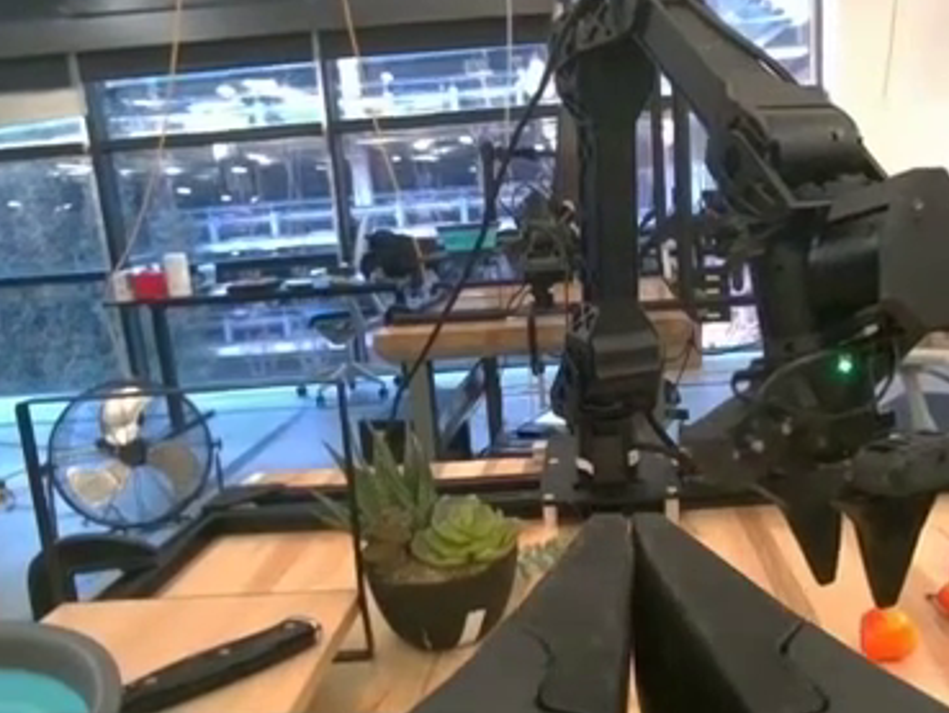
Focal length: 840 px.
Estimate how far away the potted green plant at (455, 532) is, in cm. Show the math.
Real span ≈ 9.3 cm
Edge pixels: (363, 557), (505, 519)
Apparent span = √((505 - 363)² + (557 - 519)²) = 147 px
Depth = focal length · real span / apparent span = 840 · 9.3 / 147 = 53.1 cm
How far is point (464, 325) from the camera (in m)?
2.057
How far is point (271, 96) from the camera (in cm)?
429.1
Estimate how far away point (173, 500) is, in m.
3.100
